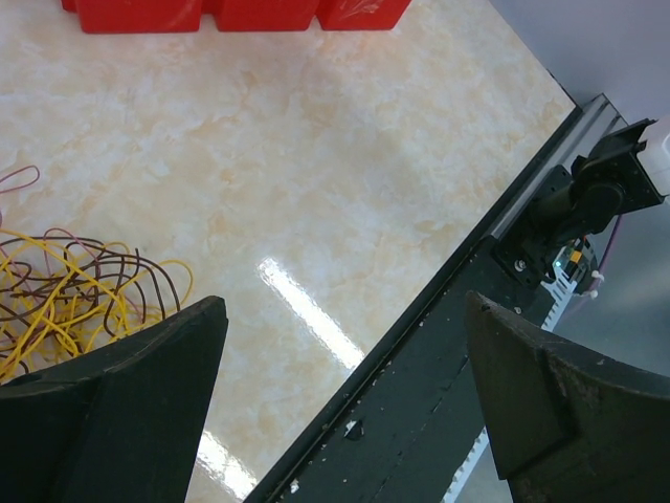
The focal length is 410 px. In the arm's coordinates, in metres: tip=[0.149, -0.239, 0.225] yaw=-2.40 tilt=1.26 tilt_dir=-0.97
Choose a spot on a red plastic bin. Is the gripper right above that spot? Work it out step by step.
Red plastic bin: pixel (338, 15)
Spot straight below the gripper: (244, 359)
Gap right in the image ≈ 0.063 m
Gap up in the image ≈ 0.368 m
Image right, in the arm's axes = (cos(yaw), sin(yaw)) = (cos(-2.40), sin(-2.40)) = (-0.737, -0.675)
Image up, in the arm's axes = (-sin(yaw), cos(yaw)) = (0.675, -0.737)
Move = gap right * image right + gap up * image up = 0.063 * (-0.737, -0.675) + 0.368 * (0.675, -0.737) = (0.202, -0.314) m
Goal = tip + move = (0.149, -0.239) + (0.202, -0.314) = (0.351, -0.553) m
Length of the move = sqrt(0.202^2 + (-0.314)^2) = 0.373 m
Lined up (within 0.02 m)? 0.373 >= 0.02, so no
